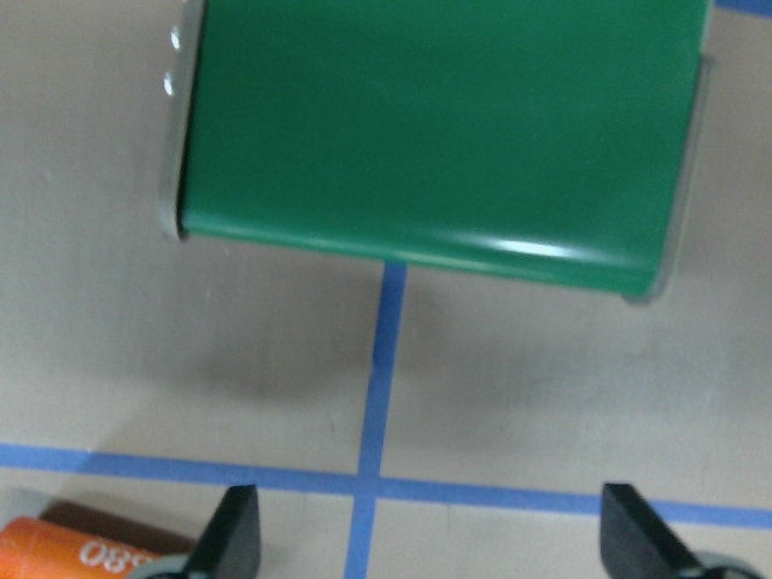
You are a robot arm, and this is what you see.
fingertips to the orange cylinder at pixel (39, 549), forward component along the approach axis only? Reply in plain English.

The forward distance from the fingertips along the gripper's pointing direction to the orange cylinder at pixel (39, 549) is 0.040 metres.

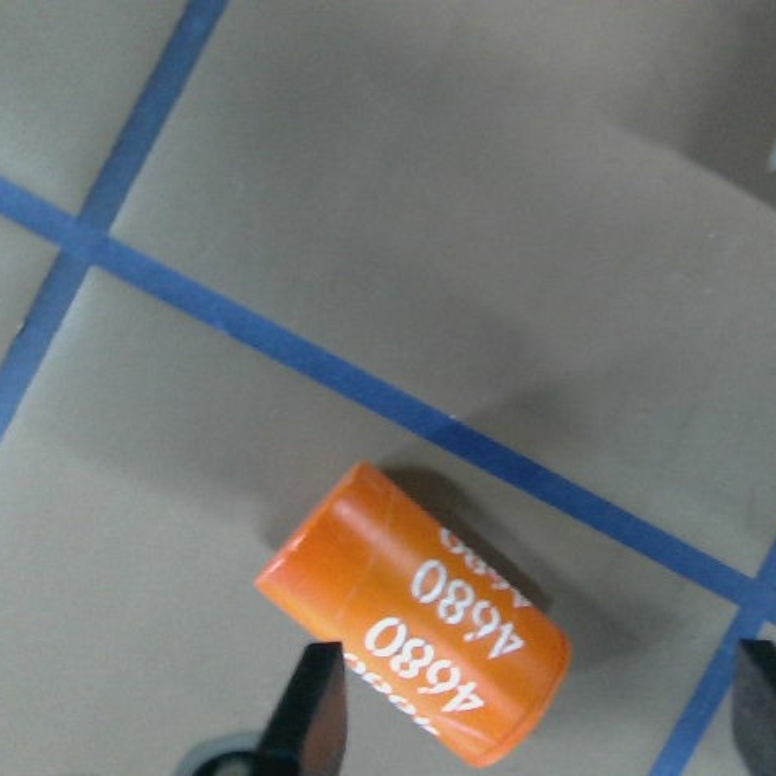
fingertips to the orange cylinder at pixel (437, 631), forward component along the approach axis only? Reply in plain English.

The forward distance from the fingertips along the gripper's pointing direction to the orange cylinder at pixel (437, 631) is 0.033 metres.

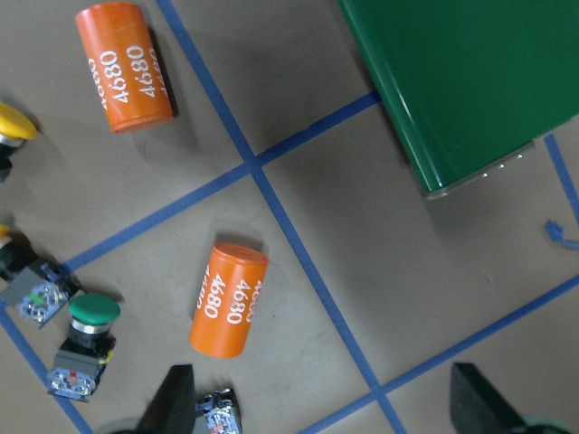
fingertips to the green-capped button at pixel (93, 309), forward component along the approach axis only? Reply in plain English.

The forward distance from the fingertips along the gripper's pointing direction to the green-capped button at pixel (93, 309) is 0.159 metres.

